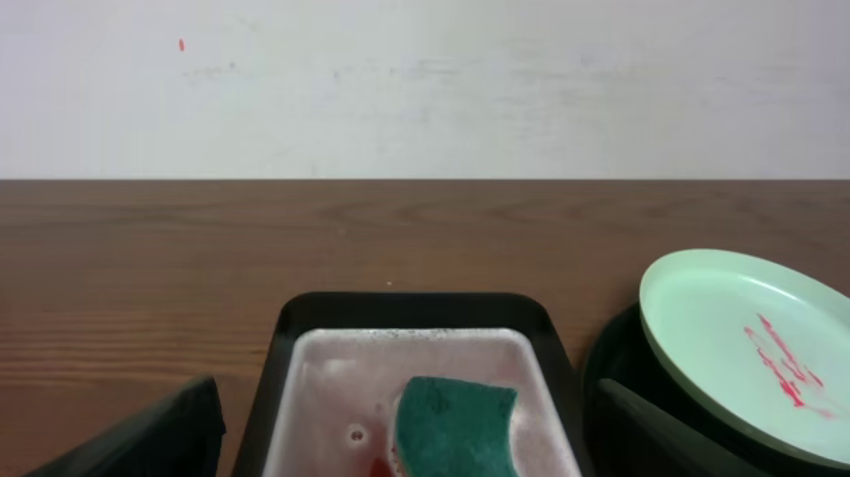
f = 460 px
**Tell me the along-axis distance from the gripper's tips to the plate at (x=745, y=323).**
21.1 centimeters

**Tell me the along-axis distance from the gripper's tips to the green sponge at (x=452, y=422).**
10.8 centimeters

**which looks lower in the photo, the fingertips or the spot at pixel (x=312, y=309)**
The fingertips

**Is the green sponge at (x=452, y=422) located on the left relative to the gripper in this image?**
No

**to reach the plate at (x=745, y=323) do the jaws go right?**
Yes

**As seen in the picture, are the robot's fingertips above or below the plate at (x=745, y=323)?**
Below

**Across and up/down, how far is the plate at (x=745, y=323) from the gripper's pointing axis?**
25.9 centimeters to the right, 13.6 centimeters down

